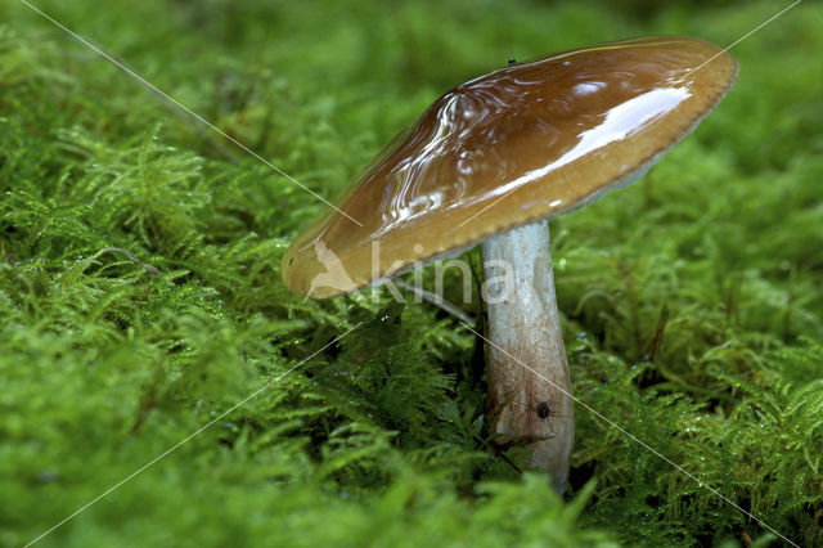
Operator: Checking: how far is the brown mushroom cap at (511, 157) from my camera right now? No need to be exact. Don't use digits.
Robot: eleven centimetres
Operator: Checking: how far is the white stem at (529, 347) from my camera right now? No need to be exact. Don't use digits.
Robot: thirteen centimetres
Operator: Checking: how far is the small insect on stem at (543, 409) from my camera right now? No need to be exact. Don't use digits.
Robot: thirteen centimetres
Operator: Checking: how far is point (750, 304) from my camera right now? No need to be exact. Don't use digits.
Robot: seventeen centimetres
Operator: Checking: how far is point (71, 470) from my camera right now? No need to be exact. Don't use digits.
Robot: nine centimetres
